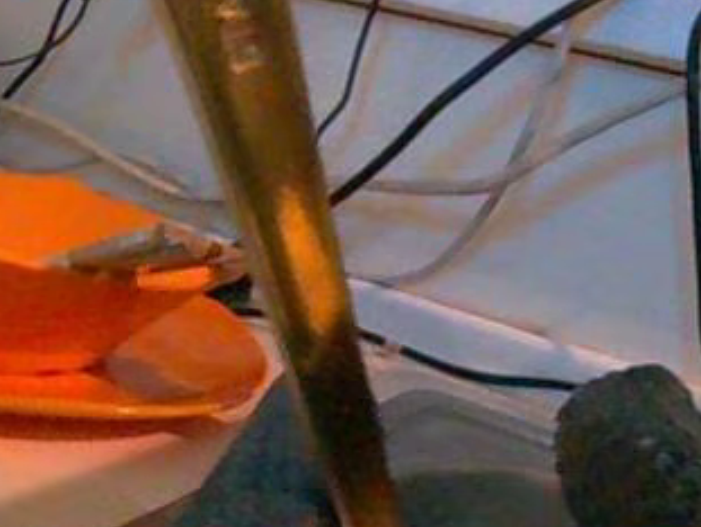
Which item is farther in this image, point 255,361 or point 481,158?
point 481,158

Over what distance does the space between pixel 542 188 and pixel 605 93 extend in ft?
0.199

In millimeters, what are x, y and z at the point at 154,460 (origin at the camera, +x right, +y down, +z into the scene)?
(-70, 71, 325)

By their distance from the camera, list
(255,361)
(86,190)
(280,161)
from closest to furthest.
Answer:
1. (280,161)
2. (255,361)
3. (86,190)

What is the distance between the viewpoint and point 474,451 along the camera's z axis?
1.360 feet

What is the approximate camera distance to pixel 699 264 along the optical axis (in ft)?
1.341

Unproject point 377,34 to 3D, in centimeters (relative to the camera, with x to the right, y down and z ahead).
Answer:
(1.6, -13.3, 54.1)

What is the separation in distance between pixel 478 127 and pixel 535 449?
7.44 inches

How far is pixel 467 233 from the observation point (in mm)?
525

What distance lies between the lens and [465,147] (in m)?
0.521

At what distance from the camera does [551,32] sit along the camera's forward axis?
478mm

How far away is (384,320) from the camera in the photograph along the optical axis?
547 mm

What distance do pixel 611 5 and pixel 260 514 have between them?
0.460 m

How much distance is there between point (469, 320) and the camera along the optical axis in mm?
529

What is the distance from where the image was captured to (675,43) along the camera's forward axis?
0.463 m

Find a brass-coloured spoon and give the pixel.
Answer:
(289,278)

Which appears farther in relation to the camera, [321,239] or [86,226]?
[86,226]

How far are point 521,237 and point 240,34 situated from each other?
463 millimetres
